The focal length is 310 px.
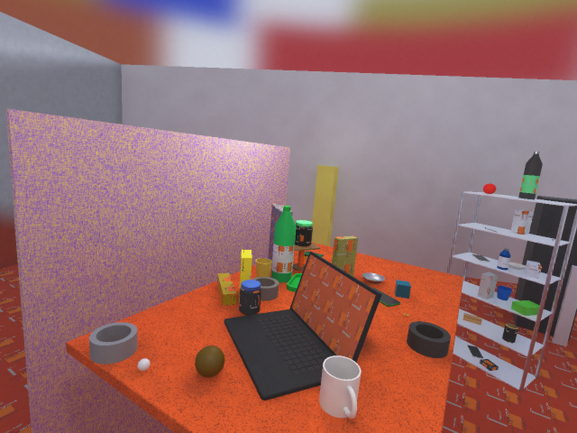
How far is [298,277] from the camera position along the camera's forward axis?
1.355 m

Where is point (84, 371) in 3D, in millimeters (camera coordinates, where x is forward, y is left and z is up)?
(1067, 695, -526)

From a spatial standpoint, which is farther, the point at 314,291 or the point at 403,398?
the point at 314,291

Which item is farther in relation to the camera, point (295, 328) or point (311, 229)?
point (311, 229)

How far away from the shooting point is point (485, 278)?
87.38 inches

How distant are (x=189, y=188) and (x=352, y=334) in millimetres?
901

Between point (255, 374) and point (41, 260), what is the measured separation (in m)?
0.705

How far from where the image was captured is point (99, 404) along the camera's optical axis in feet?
3.727

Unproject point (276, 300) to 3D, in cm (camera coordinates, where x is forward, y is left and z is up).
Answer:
(112.3, 4.4, -30.2)

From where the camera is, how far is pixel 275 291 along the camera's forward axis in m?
1.131

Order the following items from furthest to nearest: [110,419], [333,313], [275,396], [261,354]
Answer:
[110,419], [333,313], [261,354], [275,396]

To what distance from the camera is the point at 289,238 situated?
1.261 metres

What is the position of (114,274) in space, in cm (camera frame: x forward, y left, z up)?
(110.2, 61.3, -20.4)

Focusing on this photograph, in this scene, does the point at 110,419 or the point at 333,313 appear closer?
the point at 333,313

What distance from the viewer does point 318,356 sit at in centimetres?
80.2

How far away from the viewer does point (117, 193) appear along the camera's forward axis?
1065 millimetres

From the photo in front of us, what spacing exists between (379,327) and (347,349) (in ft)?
0.876

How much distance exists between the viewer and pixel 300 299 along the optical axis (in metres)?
1.005

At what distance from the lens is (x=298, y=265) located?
147.1 centimetres

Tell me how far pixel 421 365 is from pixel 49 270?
3.561 ft

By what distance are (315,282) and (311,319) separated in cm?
10.9

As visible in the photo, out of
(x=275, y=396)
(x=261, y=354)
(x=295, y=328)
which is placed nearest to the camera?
(x=275, y=396)

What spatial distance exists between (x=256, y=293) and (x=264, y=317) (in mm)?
76
